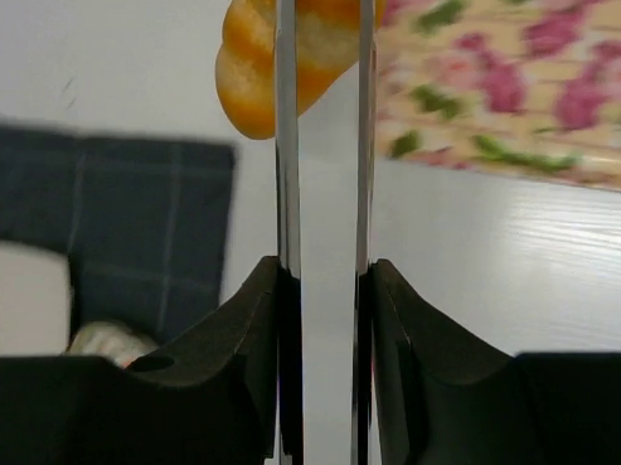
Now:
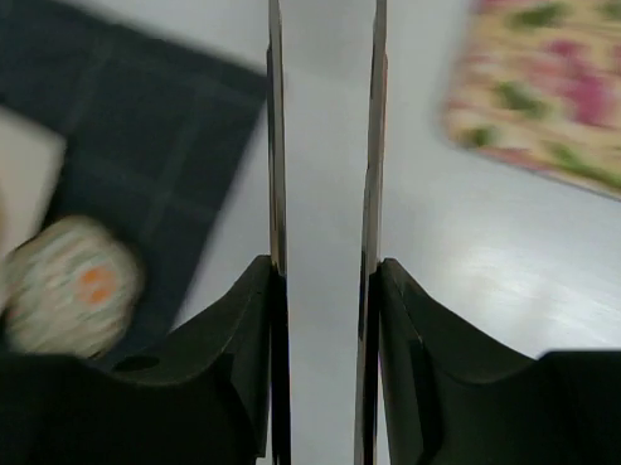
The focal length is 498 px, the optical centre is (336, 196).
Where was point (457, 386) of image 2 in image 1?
on the gripper
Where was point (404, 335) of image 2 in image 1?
on the gripper
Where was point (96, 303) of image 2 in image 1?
hidden
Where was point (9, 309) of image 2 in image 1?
hidden
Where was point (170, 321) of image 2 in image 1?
hidden
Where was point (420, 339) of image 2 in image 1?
on the gripper
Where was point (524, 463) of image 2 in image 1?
on the gripper
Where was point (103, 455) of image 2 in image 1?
on the gripper
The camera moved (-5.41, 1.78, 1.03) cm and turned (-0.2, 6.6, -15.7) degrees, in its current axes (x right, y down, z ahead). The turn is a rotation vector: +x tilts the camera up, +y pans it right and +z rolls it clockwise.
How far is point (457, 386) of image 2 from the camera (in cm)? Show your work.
Match in image 1: it moves with the camera, so can't triangulate
Estimated depth ≈ 4.1 cm
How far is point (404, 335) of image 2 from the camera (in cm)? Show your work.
Match in image 1: it moves with the camera, so can't triangulate
Estimated depth ≈ 9.0 cm
